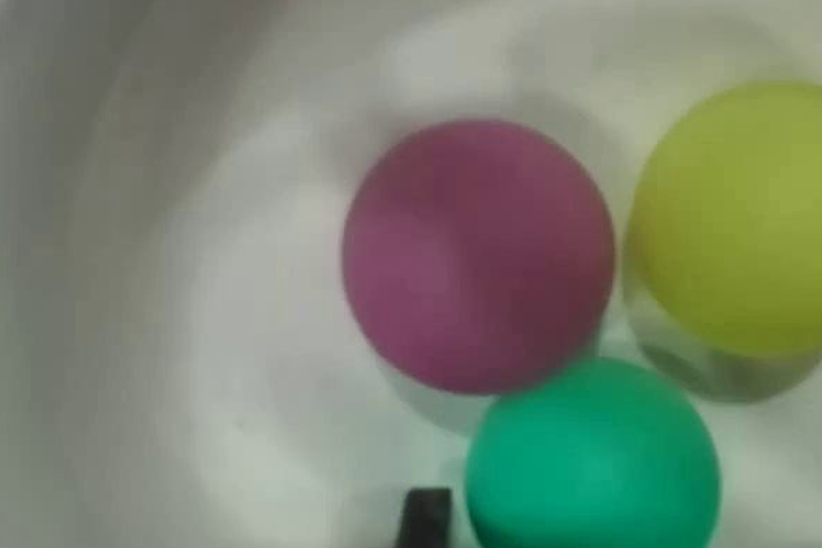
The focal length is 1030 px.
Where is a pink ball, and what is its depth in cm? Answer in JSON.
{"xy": [480, 256], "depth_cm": 13.5}
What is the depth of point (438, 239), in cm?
13.6
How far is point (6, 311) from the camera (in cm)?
10.9
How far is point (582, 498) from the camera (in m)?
0.146
